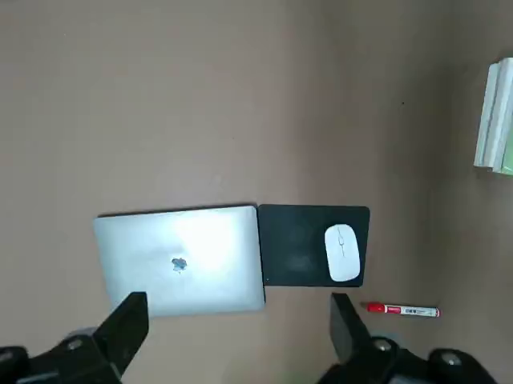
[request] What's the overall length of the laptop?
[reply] about 12.1 inches
